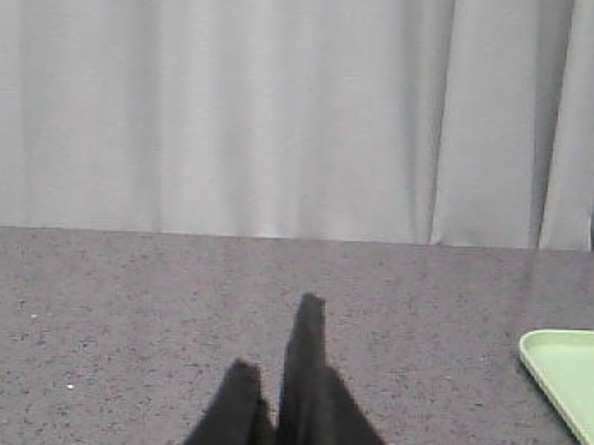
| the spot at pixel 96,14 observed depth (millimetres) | 712 |
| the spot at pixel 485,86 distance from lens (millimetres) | 761 |
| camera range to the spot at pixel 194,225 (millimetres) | 790 |
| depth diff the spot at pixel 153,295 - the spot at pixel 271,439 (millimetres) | 539 |
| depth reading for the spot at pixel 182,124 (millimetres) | 753 |
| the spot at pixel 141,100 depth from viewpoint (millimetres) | 742 |
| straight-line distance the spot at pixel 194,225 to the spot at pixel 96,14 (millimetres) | 207 |
